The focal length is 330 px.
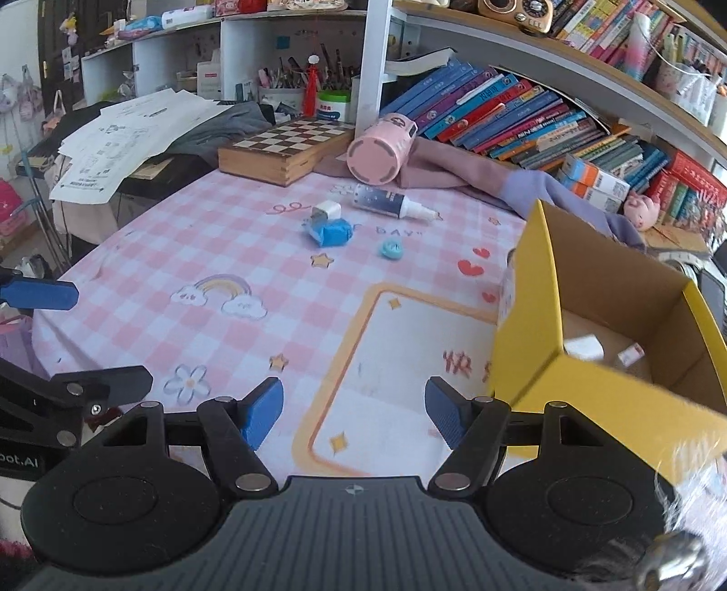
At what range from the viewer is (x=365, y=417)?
241 millimetres

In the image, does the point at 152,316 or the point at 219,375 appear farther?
the point at 152,316

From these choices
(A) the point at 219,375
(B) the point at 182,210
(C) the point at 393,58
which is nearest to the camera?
(A) the point at 219,375

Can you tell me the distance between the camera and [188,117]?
1.873 feet

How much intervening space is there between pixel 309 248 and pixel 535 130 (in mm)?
524

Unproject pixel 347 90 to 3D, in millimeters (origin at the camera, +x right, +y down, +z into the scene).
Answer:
(-10, -508, 701)

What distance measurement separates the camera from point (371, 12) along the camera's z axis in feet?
1.435

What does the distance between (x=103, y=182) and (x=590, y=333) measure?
2.646ft

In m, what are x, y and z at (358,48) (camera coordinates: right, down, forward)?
(0.018, -0.673, 0.717)

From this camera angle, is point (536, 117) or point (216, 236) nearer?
point (216, 236)

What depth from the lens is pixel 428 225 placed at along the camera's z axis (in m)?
0.449

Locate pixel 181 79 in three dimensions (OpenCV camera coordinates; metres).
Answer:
(-0.543, -0.711, 0.812)

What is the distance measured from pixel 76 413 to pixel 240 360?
0.179 m

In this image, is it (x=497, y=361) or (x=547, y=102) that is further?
(x=547, y=102)

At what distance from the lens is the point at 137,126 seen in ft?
1.889

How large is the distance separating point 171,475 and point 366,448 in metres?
0.191

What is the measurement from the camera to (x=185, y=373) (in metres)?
0.249

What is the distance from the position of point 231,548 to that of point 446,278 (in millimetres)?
359

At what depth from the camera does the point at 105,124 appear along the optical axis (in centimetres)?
56.2

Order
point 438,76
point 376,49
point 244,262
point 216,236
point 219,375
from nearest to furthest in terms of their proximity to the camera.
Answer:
1. point 219,375
2. point 244,262
3. point 216,236
4. point 376,49
5. point 438,76

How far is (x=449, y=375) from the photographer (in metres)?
0.275

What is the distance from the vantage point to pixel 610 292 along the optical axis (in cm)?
31.0

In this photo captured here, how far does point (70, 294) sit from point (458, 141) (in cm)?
69.5
